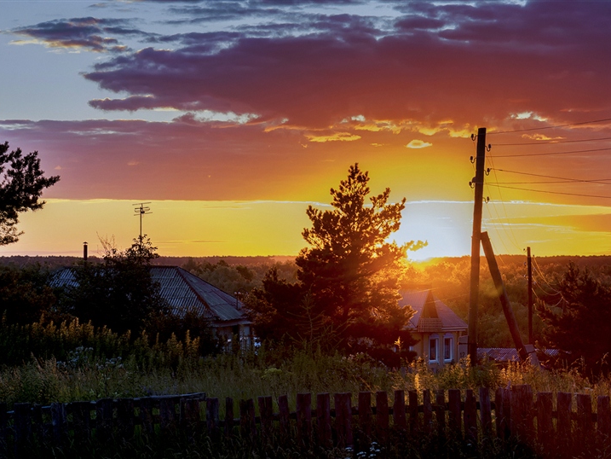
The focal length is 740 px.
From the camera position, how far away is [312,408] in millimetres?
10734

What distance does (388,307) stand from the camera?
3515cm

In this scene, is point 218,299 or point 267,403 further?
point 218,299

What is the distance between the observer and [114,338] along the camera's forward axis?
2049cm

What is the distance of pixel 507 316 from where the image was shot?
26.5 meters

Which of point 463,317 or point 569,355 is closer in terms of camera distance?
point 569,355

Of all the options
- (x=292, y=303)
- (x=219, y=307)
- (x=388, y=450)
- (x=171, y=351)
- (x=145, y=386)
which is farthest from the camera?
(x=219, y=307)

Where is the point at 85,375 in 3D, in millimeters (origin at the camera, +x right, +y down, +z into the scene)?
(-3801, 2527, 12830)

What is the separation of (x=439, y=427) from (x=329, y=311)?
80.7 ft

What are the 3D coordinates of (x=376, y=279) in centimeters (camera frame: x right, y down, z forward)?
(338, 239, 3550)

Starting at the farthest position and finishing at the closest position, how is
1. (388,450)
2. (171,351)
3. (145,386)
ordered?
(171,351), (145,386), (388,450)

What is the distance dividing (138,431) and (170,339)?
899 cm

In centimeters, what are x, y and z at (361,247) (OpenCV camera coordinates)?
(270, 88, 3565)

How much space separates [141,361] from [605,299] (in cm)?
2864

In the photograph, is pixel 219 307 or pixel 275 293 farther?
pixel 219 307

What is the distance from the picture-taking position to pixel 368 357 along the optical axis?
1831 cm

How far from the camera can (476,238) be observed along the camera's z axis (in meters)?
25.7

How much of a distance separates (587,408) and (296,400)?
3815 millimetres

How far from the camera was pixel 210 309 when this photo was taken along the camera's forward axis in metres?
49.8

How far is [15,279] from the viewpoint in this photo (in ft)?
114

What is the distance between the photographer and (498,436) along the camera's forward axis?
9662mm

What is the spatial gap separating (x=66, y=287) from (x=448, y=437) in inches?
1439

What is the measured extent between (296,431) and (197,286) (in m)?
46.3
